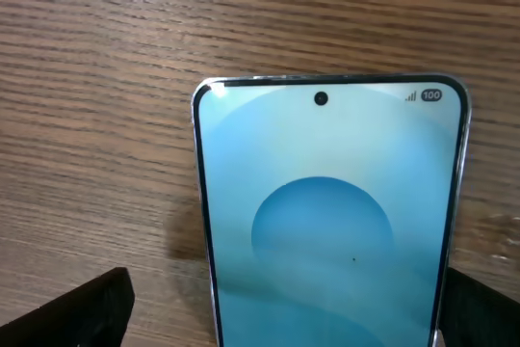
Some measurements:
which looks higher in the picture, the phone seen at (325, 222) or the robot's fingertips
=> the phone seen at (325, 222)
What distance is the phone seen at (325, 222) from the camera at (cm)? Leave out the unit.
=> 8.7
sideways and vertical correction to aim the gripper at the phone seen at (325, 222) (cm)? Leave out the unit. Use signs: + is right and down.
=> [1.2, -2.2]
